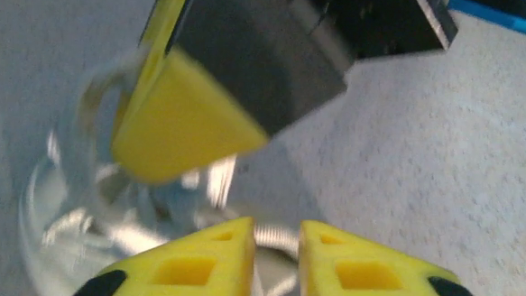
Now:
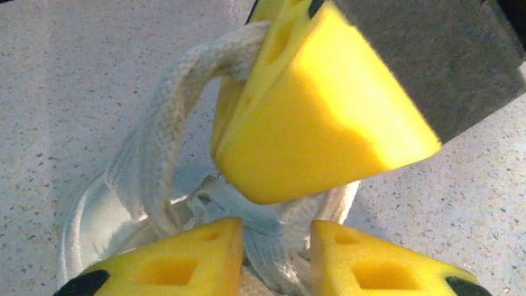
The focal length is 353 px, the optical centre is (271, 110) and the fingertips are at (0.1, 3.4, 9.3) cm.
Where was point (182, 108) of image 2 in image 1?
[90, 114]
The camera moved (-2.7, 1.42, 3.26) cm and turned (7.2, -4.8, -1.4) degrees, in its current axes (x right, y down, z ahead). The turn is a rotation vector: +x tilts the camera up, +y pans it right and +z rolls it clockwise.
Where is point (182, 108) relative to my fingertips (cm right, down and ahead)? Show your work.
In image 1: (90, 114)
Lens distortion: small
Without the rotation = (90, 114) rotated by (-7.2, 4.8, 1.4) degrees = (124, 154)
Parallax in x = 124 - 182 = -58 px
Pixels from centre = 124 - 271 = -147 px
Depth = (focal length · move right - pixels from centre · move ahead) / parallax = (353 · (-2.7) - (-147) · 3.26) / (-58) = (-953.1 - (-479.22)) / (-58) = -473.88 / (-58) = 8.2 cm
Right of the camera = (x - centre x) · depth / focal length = (182 - 271) · 8.2 / 353 = -2.1 cm
Down from the camera = (y - centre y) · depth / focal length = (108 - 110) · 8.2 / 353 = 0.0 cm
Offset = (right, down, depth) - fingertips = (-2.1, 0.0, 8.2) - (0.1, 3.4, 9.3) = (-2.2, -3.4, -1.1) cm
Is that point where the fingertips would close? no
